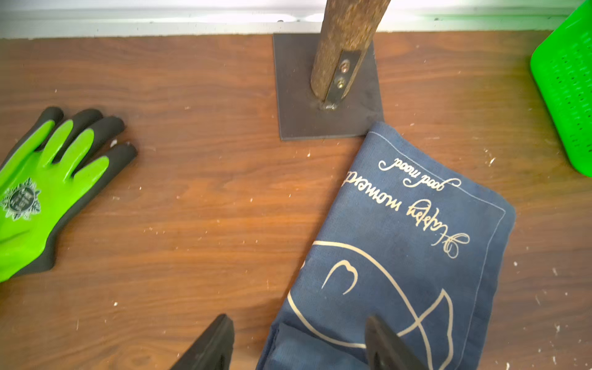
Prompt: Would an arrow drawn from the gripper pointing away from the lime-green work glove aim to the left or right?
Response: right

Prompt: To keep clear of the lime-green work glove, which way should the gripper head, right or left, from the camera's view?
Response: right

